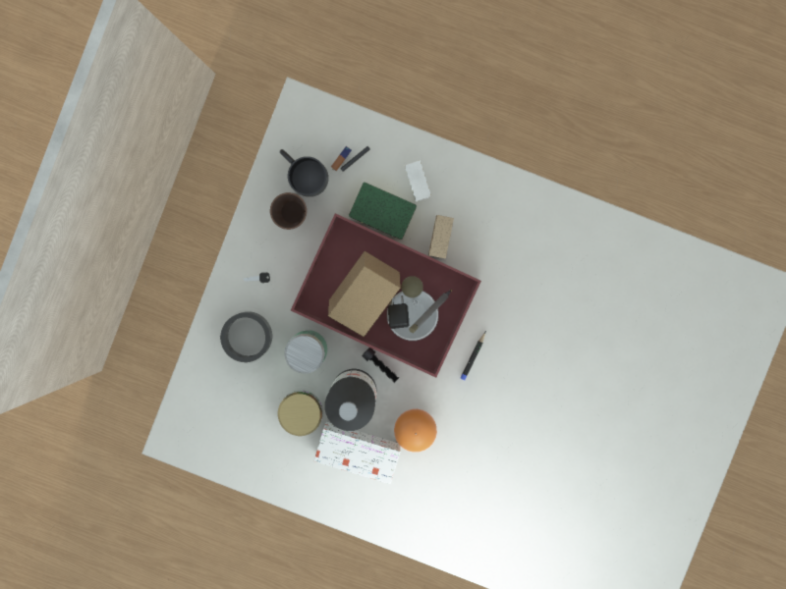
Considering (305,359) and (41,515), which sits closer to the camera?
(305,359)

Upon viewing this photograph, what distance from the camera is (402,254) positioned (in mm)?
2543

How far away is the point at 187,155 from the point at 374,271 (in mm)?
1051

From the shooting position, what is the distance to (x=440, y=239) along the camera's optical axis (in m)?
2.459

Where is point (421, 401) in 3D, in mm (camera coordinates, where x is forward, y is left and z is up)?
(2556, -56, -207)

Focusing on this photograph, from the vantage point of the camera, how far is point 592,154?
3.311 metres

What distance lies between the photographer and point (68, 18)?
3303 millimetres

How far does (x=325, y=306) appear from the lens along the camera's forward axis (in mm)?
2547

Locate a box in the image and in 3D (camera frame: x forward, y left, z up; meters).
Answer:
(358, 453), at (2.460, 0.065, -0.293)

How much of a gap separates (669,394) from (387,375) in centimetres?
54.3

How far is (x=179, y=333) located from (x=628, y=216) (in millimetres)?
1286

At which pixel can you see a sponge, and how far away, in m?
[382, 210], 2.517 m

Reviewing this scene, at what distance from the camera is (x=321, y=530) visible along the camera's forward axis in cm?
334.8

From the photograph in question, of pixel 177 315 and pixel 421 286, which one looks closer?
pixel 421 286

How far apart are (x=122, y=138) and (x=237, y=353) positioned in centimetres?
48.1

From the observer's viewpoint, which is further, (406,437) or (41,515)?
(41,515)

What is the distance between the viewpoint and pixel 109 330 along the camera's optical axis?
3.230m

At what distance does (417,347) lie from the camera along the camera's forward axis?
2549 millimetres

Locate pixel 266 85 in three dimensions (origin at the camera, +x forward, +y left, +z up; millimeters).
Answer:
(3307, 314, 519)
